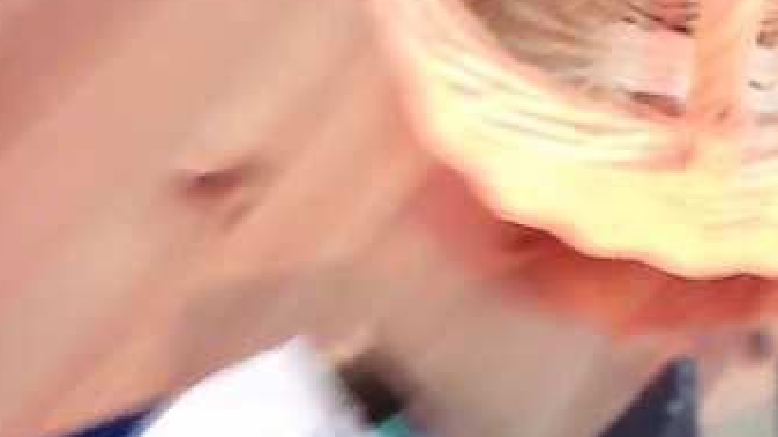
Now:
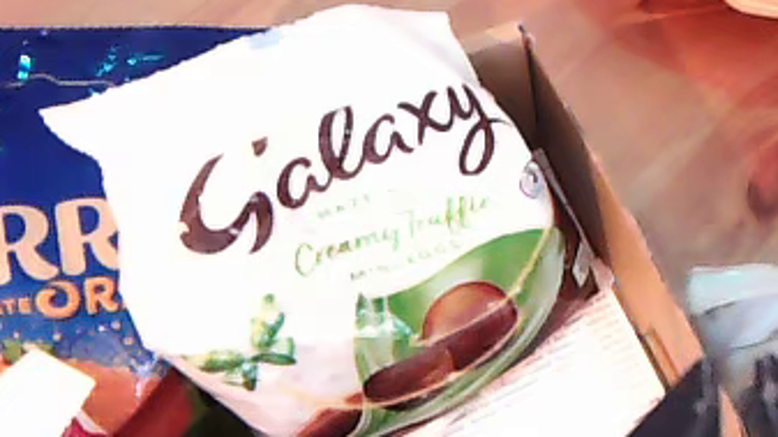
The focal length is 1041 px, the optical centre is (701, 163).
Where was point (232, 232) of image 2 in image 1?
out of view
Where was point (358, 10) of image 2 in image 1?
[206, 409]
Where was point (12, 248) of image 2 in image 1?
out of view
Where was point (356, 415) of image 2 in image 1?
out of view
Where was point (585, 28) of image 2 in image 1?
[459, 285]
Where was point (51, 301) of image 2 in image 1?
out of view
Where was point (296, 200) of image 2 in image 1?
out of view
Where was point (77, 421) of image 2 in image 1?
out of view
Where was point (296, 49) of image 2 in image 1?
out of view
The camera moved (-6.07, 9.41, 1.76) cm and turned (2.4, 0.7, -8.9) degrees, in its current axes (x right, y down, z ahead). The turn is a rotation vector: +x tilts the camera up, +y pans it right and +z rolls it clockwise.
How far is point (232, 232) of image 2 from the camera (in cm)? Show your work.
Same point in image 1: out of view, so can't triangulate
Depth by eye ≈ 23.8 cm
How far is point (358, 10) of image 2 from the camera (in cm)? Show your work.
Same point in image 1: (206, 409)
Lens distortion: small
Without the rotation = (206, 409) rotated by (-2.4, -0.7, 8.9) degrees = (150, 375)
Shift in y = 375 - 10 = 365 px
Pixels from centre = 375 - 163 = 212 px
Depth = (focal length · move down - pixels from centre · move ahead) / shift = (1041 · 9.41 - 212 · 1.76) / 365 = (9795.81 - 373.12) / 365 = 9422.69 / 365 = 25.8 cm
